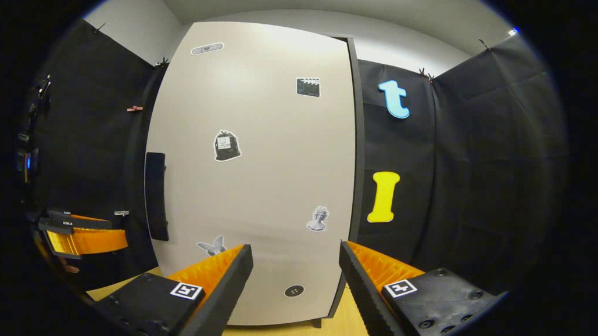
Can you tell how far the door at pixel x=256, y=174 is from the camera? (in inches) Number only.
Answer: 10.7
How far from the camera would you say the surface at x=431, y=159 is? (in inches) Number only.
Answer: 33.1
How far away from the viewer does the surface at x=381, y=87 sit? (in inches) Number only.
Answer: 33.6
Need depth of the surface at x=341, y=175 from the camera. (in inches) Number only.
Answer: 11.9
So how far away from us is the surface at x=299, y=252 in this picture? (in inches) Number only.
Answer: 11.2
Give me the depth of the surface at x=296, y=82. (in inches) Number only.
Answer: 11.4
From the camera, how far is the surface at x=353, y=72? (in inches) Number only.
Answer: 12.2
Distance of the surface at x=313, y=263 from the lens? (in inches) Number only.
Answer: 11.4
